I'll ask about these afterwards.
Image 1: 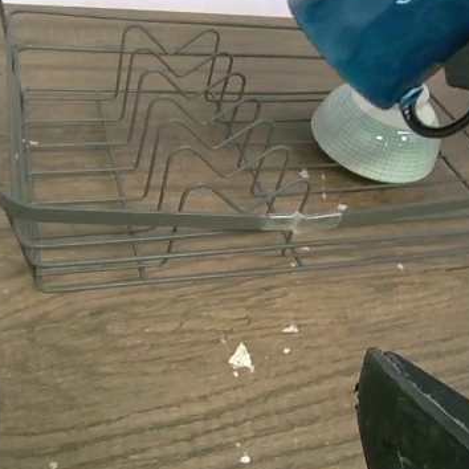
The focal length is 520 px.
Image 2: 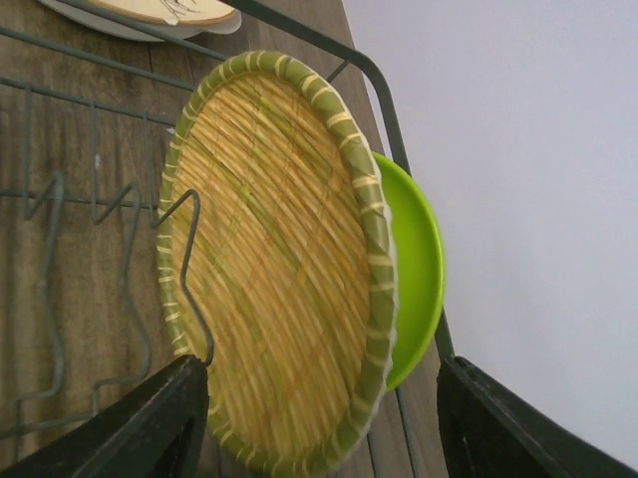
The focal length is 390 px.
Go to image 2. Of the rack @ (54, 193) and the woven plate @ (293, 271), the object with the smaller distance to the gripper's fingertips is the woven plate.
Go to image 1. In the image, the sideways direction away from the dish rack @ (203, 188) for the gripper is left.
